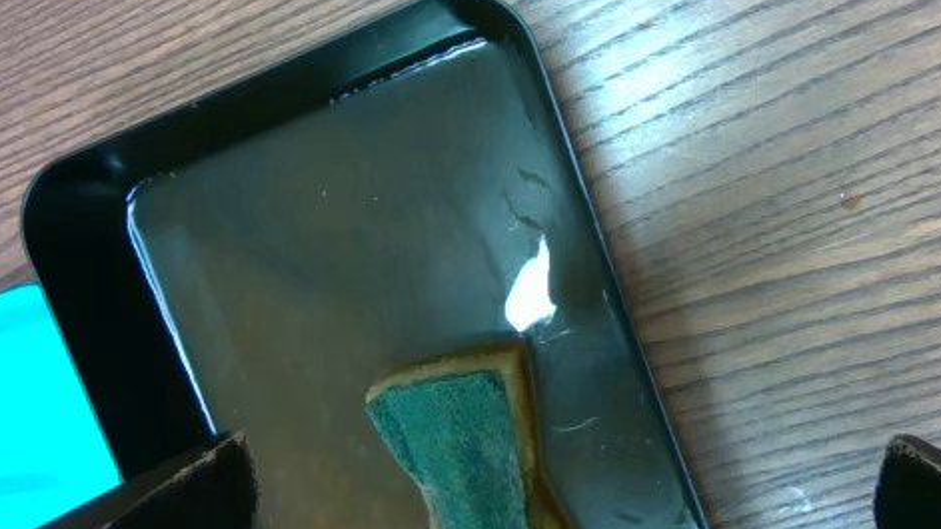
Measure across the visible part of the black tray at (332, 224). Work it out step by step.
Physical size ≈ 18.3 cm
Edge pixels: (116, 457), (615, 280)
Size in the image = sqrt((615 - 116)^2 + (457 - 280)^2) = 529 px
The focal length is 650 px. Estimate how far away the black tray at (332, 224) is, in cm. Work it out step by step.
Depth = focal length * physical size / size in the image = 650 * 18.3 / 529 = 22.5 cm
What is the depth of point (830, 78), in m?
0.211
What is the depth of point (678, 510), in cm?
23.5
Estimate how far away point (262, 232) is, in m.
0.242
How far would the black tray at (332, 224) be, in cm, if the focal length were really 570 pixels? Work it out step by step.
Depth = focal length * physical size / size in the image = 570 * 18.3 / 529 = 19.7 cm
